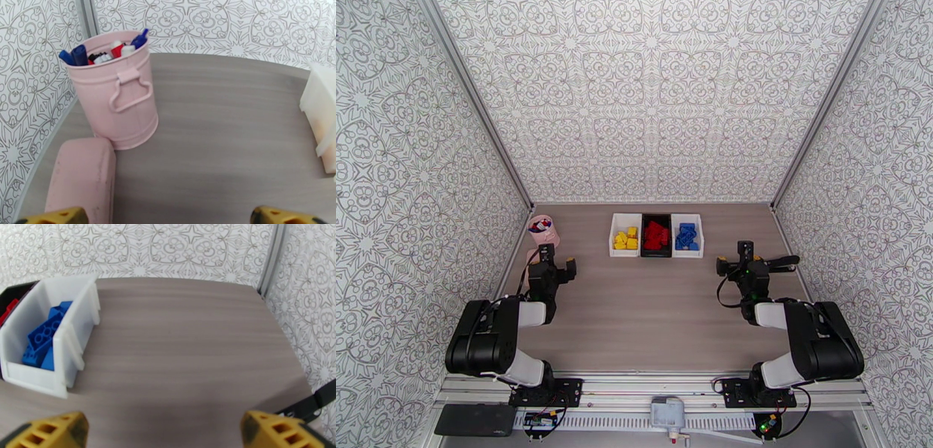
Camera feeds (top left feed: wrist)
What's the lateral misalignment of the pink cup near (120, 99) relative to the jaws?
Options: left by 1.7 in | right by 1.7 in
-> left by 1.7 in
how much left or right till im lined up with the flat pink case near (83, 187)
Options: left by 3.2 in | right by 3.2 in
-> left by 3.2 in
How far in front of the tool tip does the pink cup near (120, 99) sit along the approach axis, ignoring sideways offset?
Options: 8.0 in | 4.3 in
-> 4.3 in
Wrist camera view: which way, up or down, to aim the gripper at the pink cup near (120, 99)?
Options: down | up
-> up
